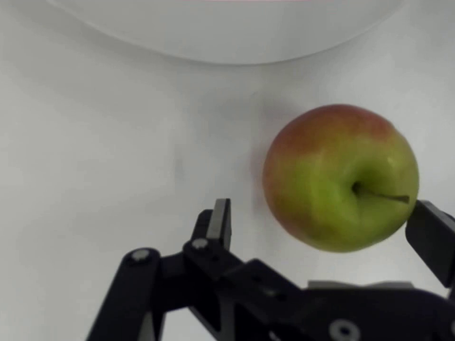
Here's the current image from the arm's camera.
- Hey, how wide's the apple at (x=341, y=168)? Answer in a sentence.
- Measured across, the apple at (x=341, y=168) comes to 67 mm.
